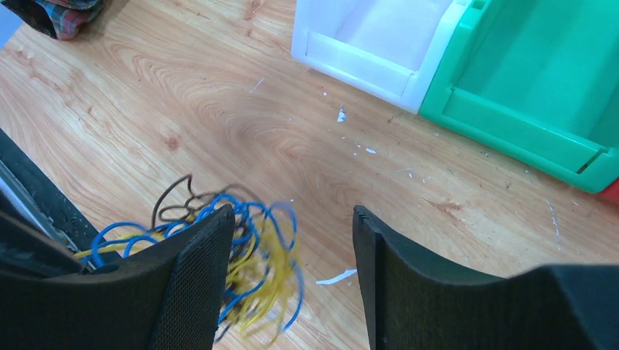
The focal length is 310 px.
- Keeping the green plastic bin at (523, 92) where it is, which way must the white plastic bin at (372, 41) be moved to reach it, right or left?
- right
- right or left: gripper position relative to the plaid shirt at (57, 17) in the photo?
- right
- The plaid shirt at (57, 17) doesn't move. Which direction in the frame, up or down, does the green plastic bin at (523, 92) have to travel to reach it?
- up
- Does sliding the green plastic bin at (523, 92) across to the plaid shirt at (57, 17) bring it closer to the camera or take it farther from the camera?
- farther
